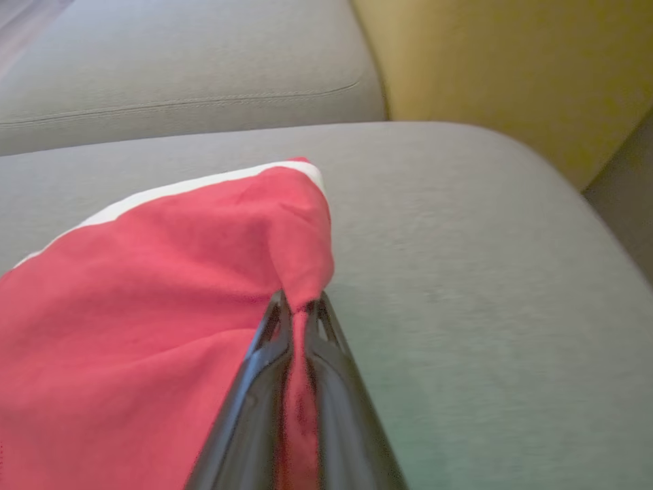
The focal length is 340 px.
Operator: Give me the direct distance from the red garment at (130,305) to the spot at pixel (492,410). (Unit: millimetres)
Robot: Roughly 168 millimetres in a straight line.
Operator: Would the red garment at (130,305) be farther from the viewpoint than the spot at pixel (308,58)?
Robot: No
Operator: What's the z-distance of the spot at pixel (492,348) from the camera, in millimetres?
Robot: It's roughly 175 millimetres from the lens.
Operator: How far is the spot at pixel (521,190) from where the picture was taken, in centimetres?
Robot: Approximately 27.0 centimetres.
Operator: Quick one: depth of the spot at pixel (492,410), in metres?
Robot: Looks like 0.156 metres.
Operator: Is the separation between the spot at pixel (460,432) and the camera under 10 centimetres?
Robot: No
